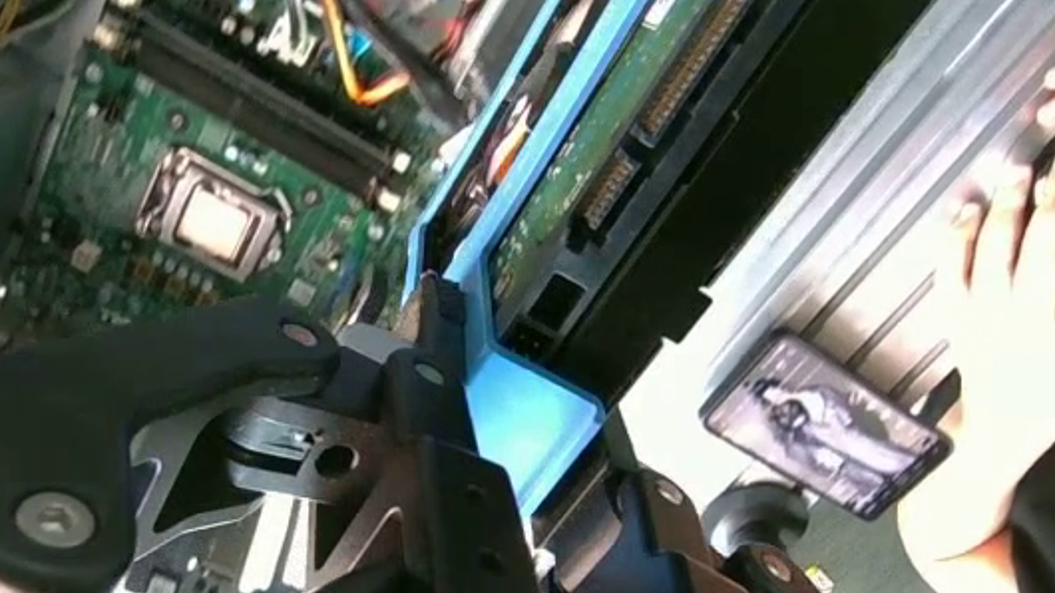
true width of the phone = 8 centimeters
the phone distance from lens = 49 centimeters
